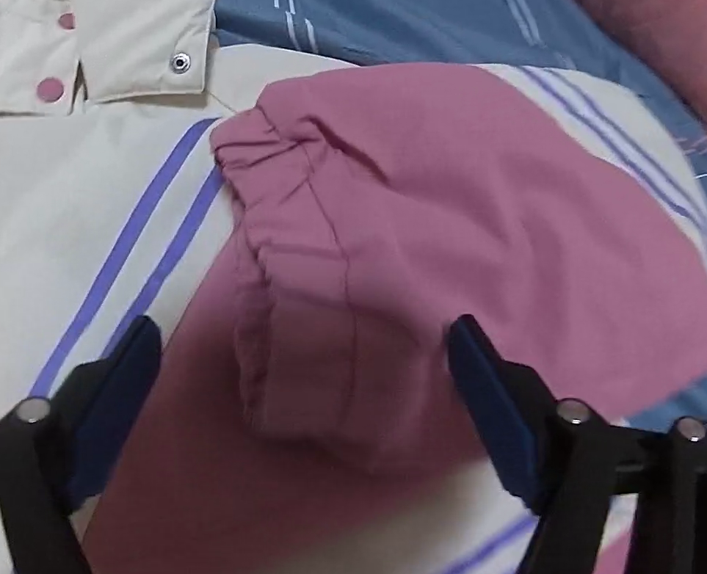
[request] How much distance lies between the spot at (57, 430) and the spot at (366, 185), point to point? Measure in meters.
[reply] About 0.100 m apart.
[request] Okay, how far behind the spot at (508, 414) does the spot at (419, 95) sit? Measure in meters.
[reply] By about 0.050 m.
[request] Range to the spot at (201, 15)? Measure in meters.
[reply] 0.177 m, roughly.
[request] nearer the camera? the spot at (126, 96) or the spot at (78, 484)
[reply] I'd say the spot at (78, 484).
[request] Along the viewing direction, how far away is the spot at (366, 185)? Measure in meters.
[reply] Roughly 0.125 m.
